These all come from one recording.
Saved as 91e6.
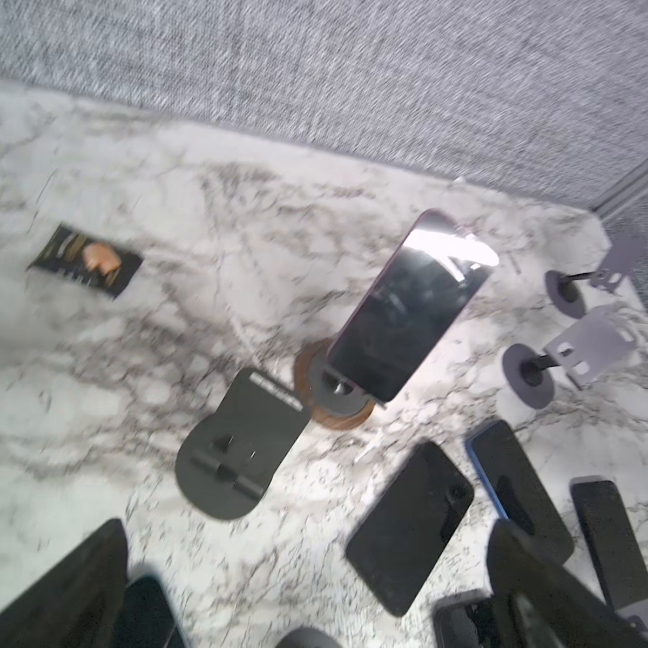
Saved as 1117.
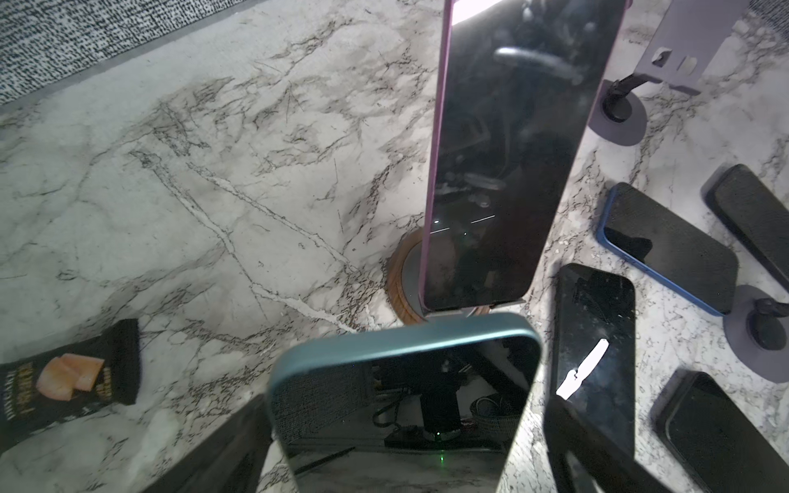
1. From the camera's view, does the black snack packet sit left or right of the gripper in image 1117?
left
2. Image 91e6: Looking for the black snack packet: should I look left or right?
left
